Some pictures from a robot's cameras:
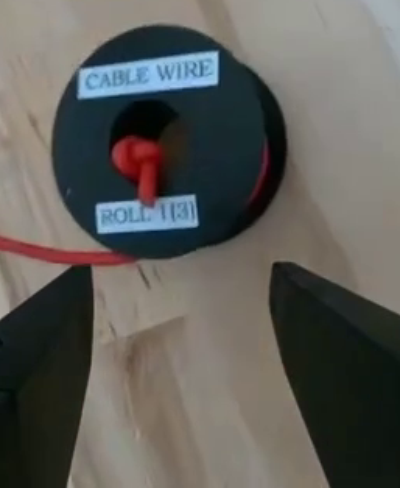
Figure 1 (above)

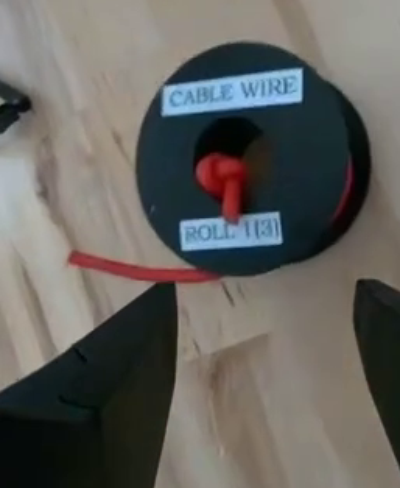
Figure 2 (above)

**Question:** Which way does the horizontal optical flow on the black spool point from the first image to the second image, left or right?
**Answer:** Right.

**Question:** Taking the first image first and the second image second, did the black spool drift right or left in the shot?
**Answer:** Right.

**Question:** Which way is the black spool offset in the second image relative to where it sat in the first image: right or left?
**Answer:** Right.

